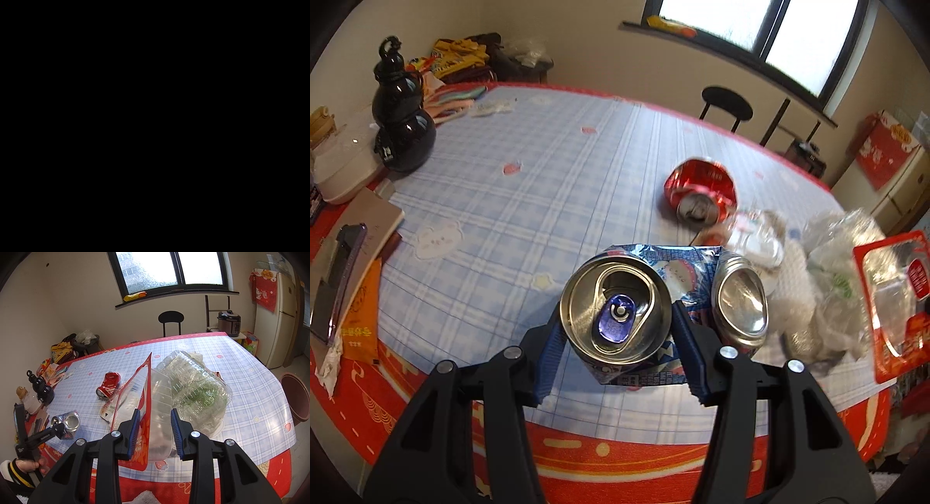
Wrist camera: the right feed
Q: The crushed red can at <702, 190> is it farther from camera than the checked tablecloth at <542, 174>? Write 1 for yes and 0 for no.
A: 0
Q: Point <601, 349> is it farther from camera than point <676, 252>? Write 1 for yes and 0 for no.
A: 0
Q: Point <782, 245> is it farther from camera than the crushed blue drink can at <669, 267>? Write 1 for yes and 0 for no.
A: 1
